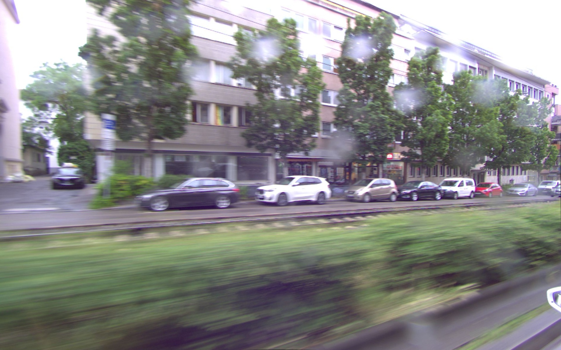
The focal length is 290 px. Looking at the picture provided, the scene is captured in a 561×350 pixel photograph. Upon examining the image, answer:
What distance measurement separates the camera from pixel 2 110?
823 inches

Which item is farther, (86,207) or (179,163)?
(179,163)

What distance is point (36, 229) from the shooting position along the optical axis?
23.5 feet

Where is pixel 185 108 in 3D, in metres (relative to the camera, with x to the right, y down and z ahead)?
(-4.68, -3.18, 13.81)

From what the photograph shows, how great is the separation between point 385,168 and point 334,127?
1462 cm

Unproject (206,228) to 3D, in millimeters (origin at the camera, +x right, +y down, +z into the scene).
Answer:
(-2252, 1456, 8482)

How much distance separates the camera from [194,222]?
8999 mm

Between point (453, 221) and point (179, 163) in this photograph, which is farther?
point (179, 163)

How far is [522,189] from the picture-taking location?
31175 mm

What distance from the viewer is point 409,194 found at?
68.6 ft

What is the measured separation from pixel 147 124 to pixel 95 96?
2.50 metres

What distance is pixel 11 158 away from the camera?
23.4 metres

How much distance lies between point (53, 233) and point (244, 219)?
4.98 m

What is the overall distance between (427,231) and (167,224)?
23.5 feet

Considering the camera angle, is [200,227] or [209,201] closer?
[200,227]

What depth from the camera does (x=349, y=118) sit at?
77.0 ft

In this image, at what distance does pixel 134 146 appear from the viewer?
1816 centimetres

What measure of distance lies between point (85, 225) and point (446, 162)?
33846 mm

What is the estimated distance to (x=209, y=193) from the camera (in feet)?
43.9

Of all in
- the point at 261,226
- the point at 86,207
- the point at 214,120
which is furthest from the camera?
the point at 214,120

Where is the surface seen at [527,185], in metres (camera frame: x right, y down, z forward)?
(27.36, 0.86, 32.10)

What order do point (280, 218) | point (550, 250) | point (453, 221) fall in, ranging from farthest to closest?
point (280, 218), point (550, 250), point (453, 221)

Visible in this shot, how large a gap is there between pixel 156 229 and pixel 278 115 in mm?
9929
